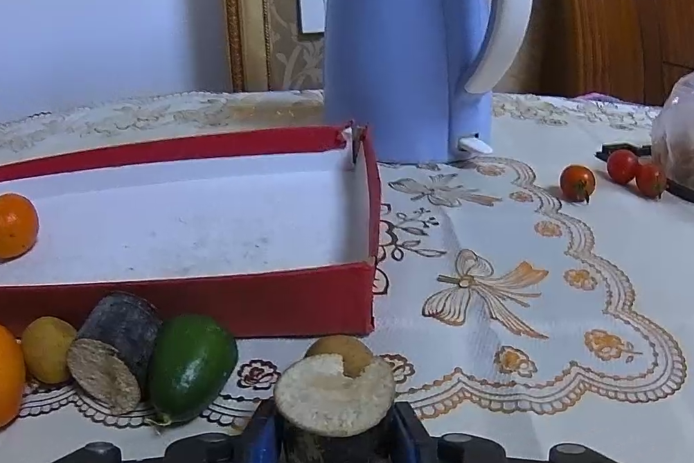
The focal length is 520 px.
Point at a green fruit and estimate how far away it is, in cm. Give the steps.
Pixel: (195, 354)
Endpoints: (178, 422), (205, 316)
Size in the image = √((205 − 178)² + (422 − 316)²) = 109 px
Actual size ≈ 4.0 cm
Depth = focal length × actual size ÷ size in the image = 520 × 4.0 ÷ 109 = 19.1 cm
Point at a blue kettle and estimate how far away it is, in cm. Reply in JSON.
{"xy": [418, 48], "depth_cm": 35.0}
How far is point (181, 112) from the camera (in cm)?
56.8
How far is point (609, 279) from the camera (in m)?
0.250
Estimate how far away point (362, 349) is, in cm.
14.5
